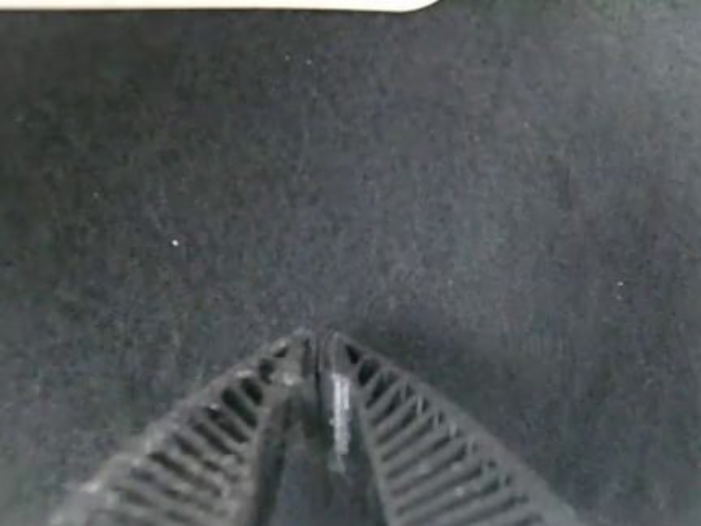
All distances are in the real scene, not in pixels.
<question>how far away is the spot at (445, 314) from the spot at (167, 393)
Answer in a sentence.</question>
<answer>The vector from the spot at (167, 393) to the spot at (445, 314) has a length of 5.6cm.</answer>
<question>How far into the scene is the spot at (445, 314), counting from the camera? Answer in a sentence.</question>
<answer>As far as I can tell, the spot at (445, 314) is 14.9cm from the camera.</answer>
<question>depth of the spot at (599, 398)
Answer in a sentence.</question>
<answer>The spot at (599, 398) is at a depth of 15.4cm.</answer>
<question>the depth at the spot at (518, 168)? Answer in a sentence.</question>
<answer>The camera sees the spot at (518, 168) at a depth of 15.5cm.</answer>
